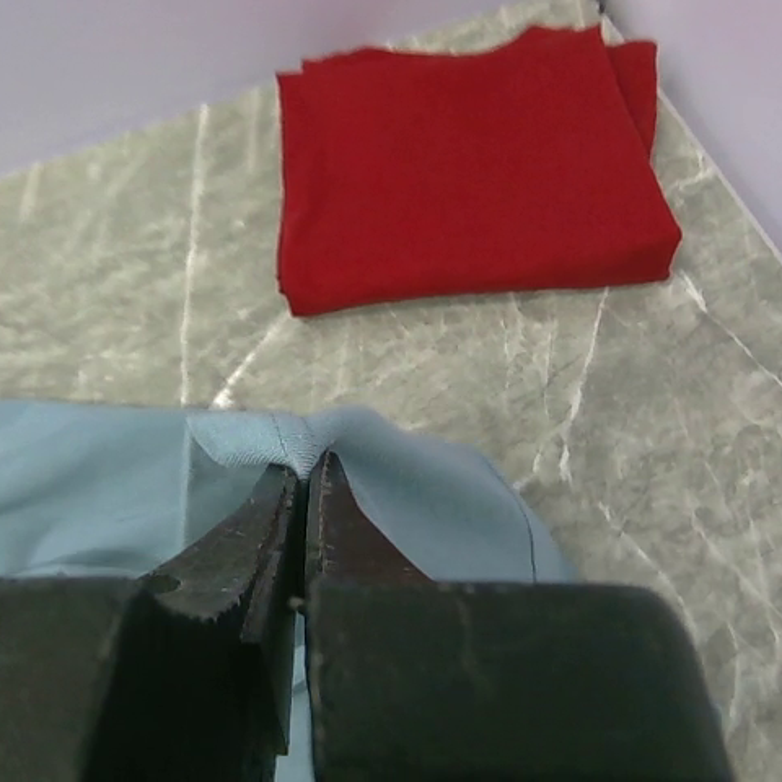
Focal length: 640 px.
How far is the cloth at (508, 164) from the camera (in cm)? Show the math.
Physical span ≈ 24.2 cm
Endpoints: (284, 186), (648, 151)
Span in the image = √((648 − 284)² + (186 − 151)²) = 366 px
Distance = focal length × physical span ÷ span in the image = 640 × 24.2 ÷ 366 = 42.3 cm
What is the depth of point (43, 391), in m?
0.45
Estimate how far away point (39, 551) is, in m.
0.40
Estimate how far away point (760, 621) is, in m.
0.32
